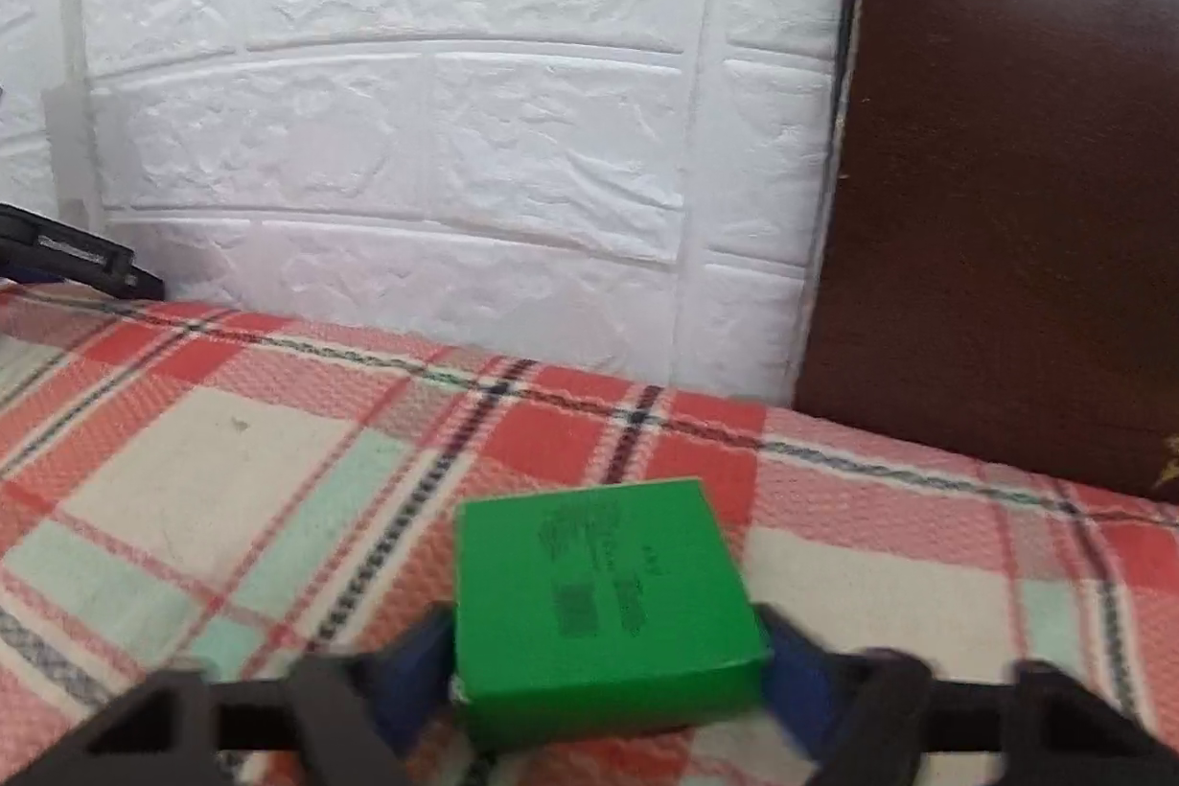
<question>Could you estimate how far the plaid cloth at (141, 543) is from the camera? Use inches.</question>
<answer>6.5 in</answer>
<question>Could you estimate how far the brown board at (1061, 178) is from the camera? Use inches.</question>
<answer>6.9 in</answer>
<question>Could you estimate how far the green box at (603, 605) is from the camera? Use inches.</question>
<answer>5.4 in</answer>
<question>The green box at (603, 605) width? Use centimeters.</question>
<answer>5.8 cm</answer>
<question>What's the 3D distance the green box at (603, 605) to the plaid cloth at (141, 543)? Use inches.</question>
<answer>5.1 in</answer>
